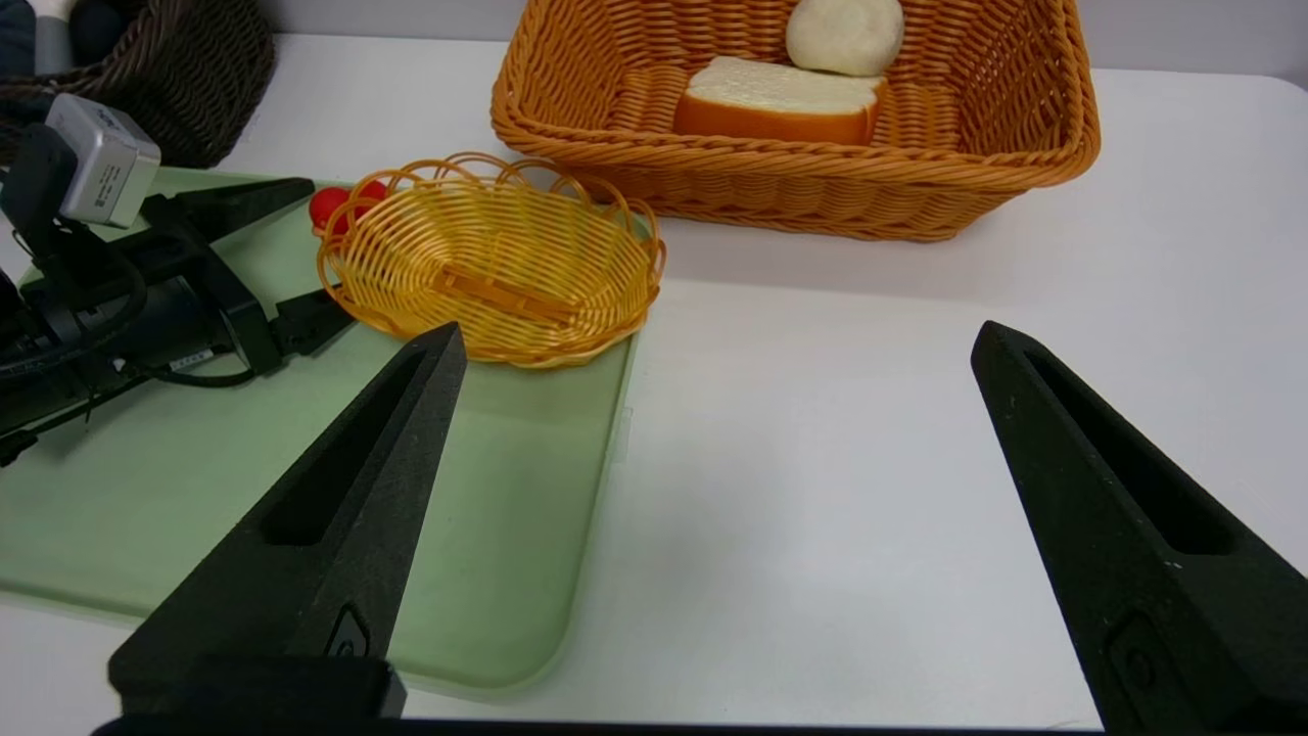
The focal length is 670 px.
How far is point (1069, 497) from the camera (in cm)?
8.5
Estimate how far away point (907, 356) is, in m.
0.353
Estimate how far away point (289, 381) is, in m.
0.368
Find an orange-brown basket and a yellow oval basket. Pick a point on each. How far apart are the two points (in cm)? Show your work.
Orange-brown basket: at (987, 126), depth ≈ 38.5 cm
Yellow oval basket: at (497, 254), depth ≈ 37.7 cm
Offset across the image ≈ 29.4 cm
Depth offset = 38.5 - 37.7 = 0.8 cm
Distance = √(offset across the image² + depth offset²) = √(29.4² + 0.8²) = 29.4 cm
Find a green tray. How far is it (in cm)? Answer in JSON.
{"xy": [134, 487], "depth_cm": 34.4}
